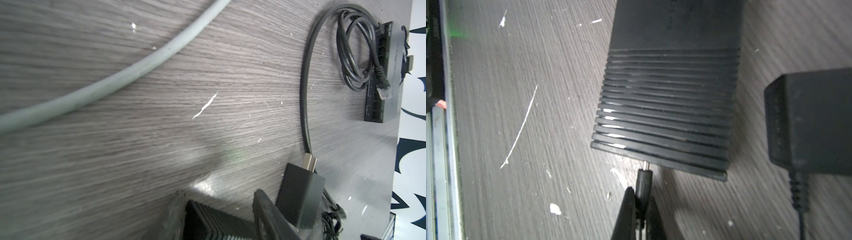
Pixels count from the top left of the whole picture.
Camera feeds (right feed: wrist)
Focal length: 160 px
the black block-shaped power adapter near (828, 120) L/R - right
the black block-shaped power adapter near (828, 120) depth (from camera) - 58 millimetres
